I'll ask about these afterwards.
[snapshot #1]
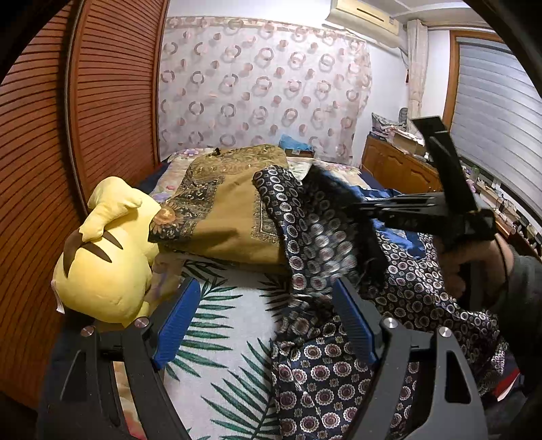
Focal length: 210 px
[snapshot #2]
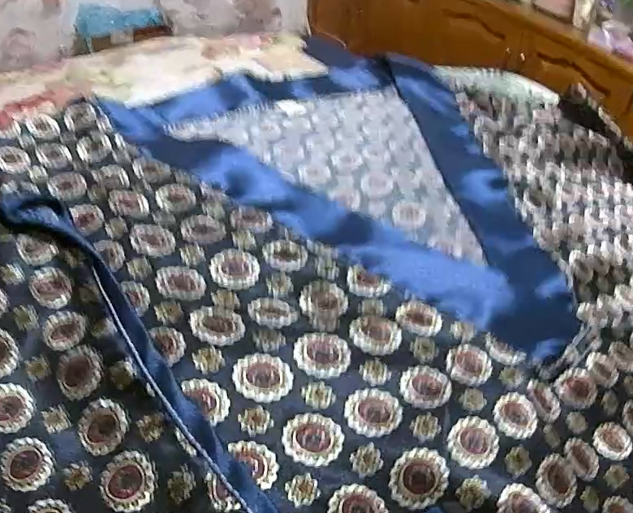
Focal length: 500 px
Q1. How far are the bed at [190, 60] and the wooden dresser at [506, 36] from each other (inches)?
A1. 38.1 inches

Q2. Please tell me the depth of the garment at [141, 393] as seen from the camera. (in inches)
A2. 5.1 inches

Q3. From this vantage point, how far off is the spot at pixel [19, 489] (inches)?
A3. 4.0 inches

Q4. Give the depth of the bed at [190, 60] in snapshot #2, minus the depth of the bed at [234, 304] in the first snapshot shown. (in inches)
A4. 38.4 inches

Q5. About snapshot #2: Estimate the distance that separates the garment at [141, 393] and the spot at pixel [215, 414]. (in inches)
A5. 0.9 inches

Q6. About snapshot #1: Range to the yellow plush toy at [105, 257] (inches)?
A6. 13.2 inches

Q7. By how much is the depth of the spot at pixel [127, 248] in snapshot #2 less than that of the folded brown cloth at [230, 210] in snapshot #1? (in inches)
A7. 3.3 inches

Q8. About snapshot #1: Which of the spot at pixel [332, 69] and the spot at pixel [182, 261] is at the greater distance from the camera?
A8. the spot at pixel [332, 69]

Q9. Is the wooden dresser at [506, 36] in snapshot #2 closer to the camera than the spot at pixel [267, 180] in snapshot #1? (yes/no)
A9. no

